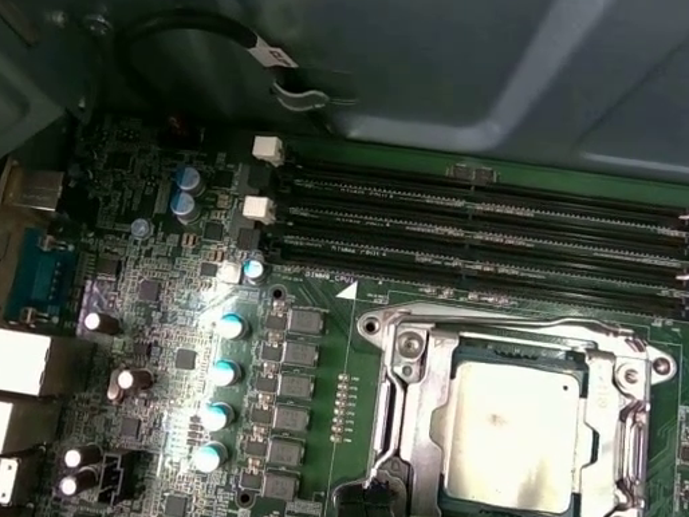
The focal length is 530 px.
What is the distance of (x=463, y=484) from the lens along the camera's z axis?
0.519 ft

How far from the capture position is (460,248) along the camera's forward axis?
0.18 metres

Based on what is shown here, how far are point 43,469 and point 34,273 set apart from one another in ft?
0.21

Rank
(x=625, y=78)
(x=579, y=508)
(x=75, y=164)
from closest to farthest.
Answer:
(x=625, y=78) → (x=579, y=508) → (x=75, y=164)

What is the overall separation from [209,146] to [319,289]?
64 millimetres

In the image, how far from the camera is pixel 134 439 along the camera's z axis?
0.17 m

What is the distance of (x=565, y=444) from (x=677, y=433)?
1.57 inches

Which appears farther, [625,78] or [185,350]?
[185,350]

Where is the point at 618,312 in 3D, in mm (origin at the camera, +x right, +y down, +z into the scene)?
(89, 18, 176)

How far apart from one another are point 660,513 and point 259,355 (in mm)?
135

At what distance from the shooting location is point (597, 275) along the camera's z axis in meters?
0.18

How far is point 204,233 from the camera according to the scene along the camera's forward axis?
17.9cm

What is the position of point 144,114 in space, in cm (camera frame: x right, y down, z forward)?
(-7.0, -5.0, 18.5)

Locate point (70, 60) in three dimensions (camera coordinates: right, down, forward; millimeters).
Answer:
(-71, -51, 135)

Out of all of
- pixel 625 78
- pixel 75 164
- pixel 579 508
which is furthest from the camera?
pixel 75 164

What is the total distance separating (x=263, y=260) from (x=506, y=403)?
89 millimetres

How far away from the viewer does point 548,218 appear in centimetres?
18.1

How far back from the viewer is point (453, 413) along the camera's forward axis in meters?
0.16

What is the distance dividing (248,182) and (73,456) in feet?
0.33

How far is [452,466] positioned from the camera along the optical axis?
0.522 ft

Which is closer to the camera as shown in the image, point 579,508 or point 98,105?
point 579,508

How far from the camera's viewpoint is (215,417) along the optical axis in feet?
0.52
